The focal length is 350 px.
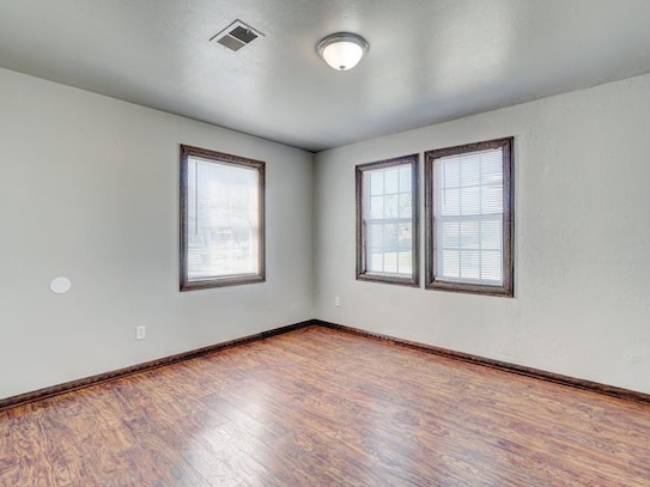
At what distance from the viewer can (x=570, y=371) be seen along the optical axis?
3.05m

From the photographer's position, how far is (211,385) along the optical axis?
117 inches

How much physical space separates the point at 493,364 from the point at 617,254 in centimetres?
145

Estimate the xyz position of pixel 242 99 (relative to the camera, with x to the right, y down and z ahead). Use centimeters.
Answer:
(-75, -131, 318)

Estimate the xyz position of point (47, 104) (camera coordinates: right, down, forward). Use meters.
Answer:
(-2.22, -1.11, 2.78)

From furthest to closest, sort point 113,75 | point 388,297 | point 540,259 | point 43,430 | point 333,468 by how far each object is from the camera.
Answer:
1. point 388,297
2. point 540,259
3. point 113,75
4. point 43,430
5. point 333,468

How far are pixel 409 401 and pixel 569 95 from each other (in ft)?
9.60

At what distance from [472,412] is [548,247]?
5.45 ft

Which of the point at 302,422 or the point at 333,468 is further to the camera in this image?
the point at 302,422

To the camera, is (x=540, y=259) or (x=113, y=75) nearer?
(x=113, y=75)

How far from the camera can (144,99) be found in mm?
3180

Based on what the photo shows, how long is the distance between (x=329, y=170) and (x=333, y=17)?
9.61 feet

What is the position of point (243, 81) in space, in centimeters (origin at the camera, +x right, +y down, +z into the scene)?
(-66, -130, 282)

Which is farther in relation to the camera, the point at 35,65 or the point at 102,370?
the point at 102,370

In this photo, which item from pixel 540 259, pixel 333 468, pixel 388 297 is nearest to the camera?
pixel 333 468

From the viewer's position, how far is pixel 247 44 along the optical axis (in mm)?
2281

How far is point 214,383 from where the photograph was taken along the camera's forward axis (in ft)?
9.91

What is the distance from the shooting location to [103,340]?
307cm

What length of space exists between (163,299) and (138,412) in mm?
1197

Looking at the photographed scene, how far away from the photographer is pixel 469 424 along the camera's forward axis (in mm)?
2368

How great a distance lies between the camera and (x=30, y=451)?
2.05m

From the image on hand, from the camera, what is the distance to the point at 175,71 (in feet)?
8.64

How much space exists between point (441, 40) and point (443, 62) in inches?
12.3
